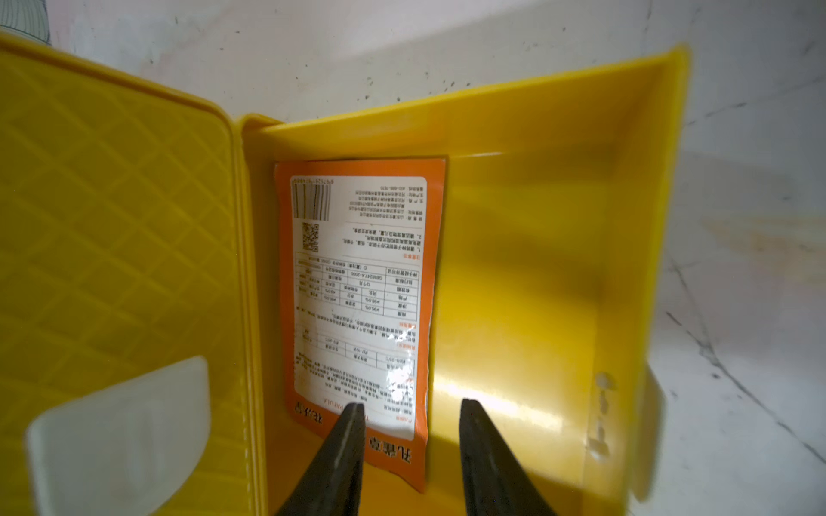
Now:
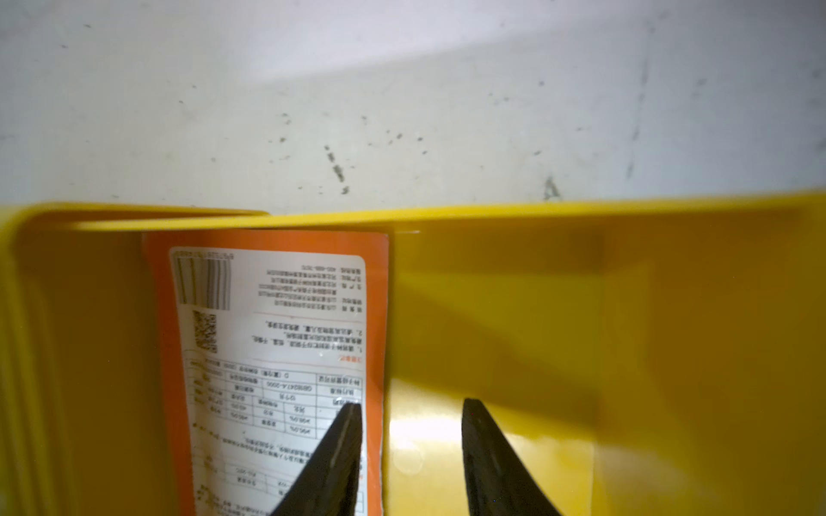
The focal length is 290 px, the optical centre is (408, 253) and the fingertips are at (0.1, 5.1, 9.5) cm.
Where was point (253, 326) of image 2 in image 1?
[344, 231]
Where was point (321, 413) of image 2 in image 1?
[387, 297]
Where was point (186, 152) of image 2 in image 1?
[298, 114]
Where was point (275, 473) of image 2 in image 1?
[352, 341]
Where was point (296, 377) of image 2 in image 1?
[372, 269]
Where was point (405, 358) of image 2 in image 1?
[453, 254]
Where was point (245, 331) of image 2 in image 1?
[338, 236]
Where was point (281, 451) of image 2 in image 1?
[357, 324]
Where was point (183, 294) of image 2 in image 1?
[296, 211]
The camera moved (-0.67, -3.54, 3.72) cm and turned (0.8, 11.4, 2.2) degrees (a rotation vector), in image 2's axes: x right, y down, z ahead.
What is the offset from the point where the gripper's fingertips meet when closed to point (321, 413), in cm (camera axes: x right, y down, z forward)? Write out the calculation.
In image 1: (387, 297)
Lens distortion: small
Corrected for the turn = (387, 297) rotated by (-0.8, -11.4, -2.2) degrees = (329, 305)
Disparity in y = 305 − 413 = -108 px
Pixels from centre = 305 − 253 = 52 px
Depth = (focal length × move down − pixels from centre × move ahead) ÷ disparity = (290 × (-3.54) − 52 × 3.72) ÷ (-108) = (-1026.6 − 193.44) ÷ (-108) = -1220.04 ÷ (-108) = 11.3 cm
Right of the camera ≈ -3.4 cm
Down from the camera ≈ 5.9 cm
Offset = (right, down, depth) − fingertips = (-3.4, 5.9, 11.3) − (0.1, 5.1, 9.5) = (-3.5, 0.8, 1.8) cm
Between the fingers? maybe
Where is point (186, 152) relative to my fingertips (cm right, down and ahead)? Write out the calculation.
In image 1: (298, 114)
Lens distortion: small, but non-square pixels can throw off triangulation
Estimated depth ≈ 13.8 cm
Right of the camera ≈ -10.7 cm
Down from the camera ≈ -4.5 cm
Offset = (right, down, depth) − fingertips = (-10.7, -4.5, 13.8) − (0.1, 5.1, 9.5) = (-10.8, -9.6, 4.3) cm
Between the fingers? no
